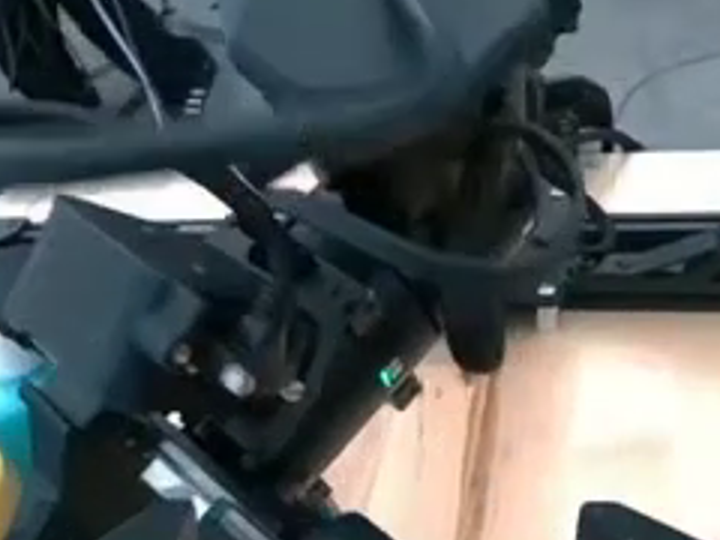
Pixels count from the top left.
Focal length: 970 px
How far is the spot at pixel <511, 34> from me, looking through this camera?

It's about 20.0 cm away.

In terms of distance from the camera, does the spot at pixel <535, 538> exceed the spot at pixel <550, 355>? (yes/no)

No

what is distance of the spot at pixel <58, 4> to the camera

It's roughly 223.0 cm from the lens.

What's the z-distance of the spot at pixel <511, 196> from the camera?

Its depth is about 24.7 cm.

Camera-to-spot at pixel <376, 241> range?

24.0 cm, roughly.

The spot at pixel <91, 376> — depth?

Somewhere near 23.4 cm.

